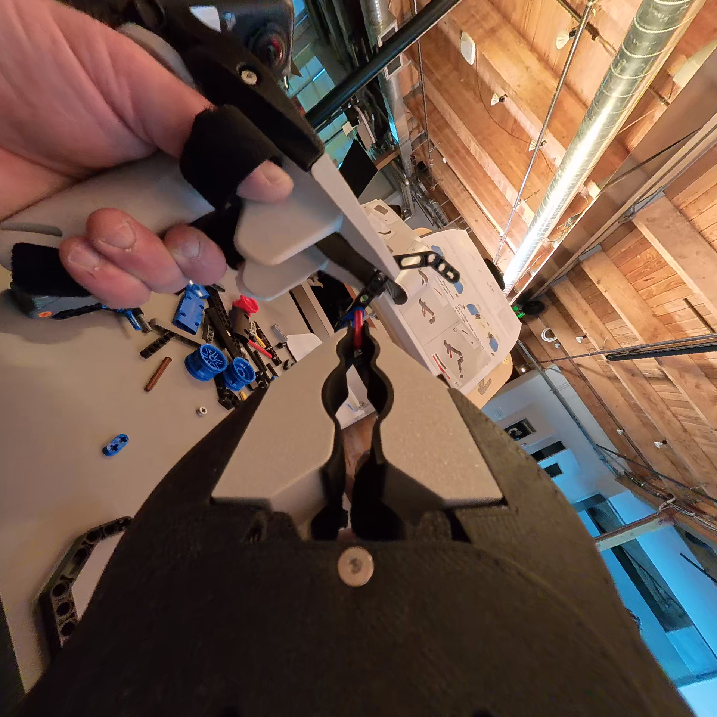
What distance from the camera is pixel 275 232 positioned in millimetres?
134

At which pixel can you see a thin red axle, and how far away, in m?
[357, 324], 0.137 m

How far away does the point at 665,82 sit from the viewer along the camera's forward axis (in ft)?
7.552

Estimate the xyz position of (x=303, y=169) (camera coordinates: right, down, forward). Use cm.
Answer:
(-2.4, -8.2, 13.1)

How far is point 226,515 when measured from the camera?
60 millimetres

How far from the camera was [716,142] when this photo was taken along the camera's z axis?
2016 millimetres

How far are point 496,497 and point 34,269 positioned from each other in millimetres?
181

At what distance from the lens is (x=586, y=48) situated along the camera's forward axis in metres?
2.718

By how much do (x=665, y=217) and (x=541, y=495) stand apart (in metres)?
4.164

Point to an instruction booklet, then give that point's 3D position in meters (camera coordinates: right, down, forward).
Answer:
(458, 329), at (0.179, -0.051, 0.541)

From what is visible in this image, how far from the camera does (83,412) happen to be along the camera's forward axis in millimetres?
185

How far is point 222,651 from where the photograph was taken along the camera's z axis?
0.134 feet

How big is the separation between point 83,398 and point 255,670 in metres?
0.218

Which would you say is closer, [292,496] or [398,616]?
[398,616]

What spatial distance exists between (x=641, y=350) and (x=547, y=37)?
3.583 m

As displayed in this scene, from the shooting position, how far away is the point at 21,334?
178 millimetres

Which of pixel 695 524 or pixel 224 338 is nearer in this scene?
pixel 224 338

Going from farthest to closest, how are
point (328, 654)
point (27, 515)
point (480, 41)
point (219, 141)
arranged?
point (480, 41) → point (27, 515) → point (219, 141) → point (328, 654)

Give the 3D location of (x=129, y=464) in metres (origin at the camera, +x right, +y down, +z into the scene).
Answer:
(-0.145, 0.068, 0.191)

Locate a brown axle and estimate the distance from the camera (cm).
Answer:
[158, 373], 24.0 cm
